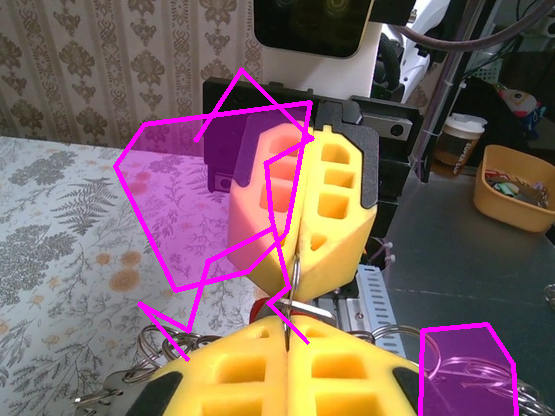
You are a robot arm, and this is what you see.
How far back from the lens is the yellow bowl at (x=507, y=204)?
25.8 in
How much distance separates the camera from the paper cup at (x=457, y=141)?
29.7 in
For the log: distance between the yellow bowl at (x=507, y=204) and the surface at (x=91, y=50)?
34.6 in
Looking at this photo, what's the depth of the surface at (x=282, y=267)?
3.9 in
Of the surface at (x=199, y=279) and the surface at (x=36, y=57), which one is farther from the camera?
the surface at (x=36, y=57)
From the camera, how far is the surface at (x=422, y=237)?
24.6 in
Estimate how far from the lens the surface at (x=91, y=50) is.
26.3 in
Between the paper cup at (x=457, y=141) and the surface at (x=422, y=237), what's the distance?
10.9 in
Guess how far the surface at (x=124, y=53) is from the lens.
26.4 in
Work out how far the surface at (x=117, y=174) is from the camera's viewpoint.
26.0 in
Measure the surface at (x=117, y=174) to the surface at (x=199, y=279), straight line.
12.3 in
